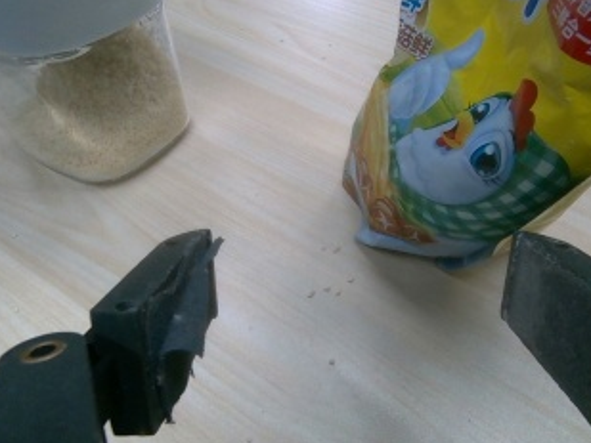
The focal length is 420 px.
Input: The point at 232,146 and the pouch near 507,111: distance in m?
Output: 0.155 m
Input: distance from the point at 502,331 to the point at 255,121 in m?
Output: 0.165 m
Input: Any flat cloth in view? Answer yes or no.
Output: No
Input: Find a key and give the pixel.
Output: Not in frame
